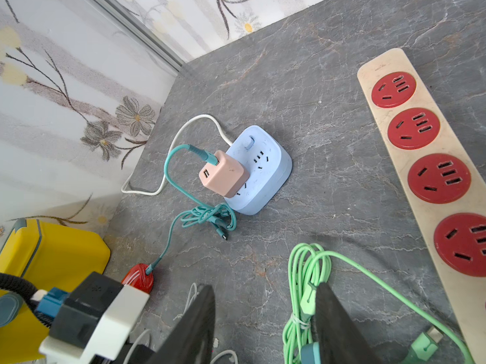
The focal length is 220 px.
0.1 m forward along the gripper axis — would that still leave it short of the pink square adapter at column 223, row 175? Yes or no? Yes
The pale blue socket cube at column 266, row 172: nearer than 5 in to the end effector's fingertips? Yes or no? No
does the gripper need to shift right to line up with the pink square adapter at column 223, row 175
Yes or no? No
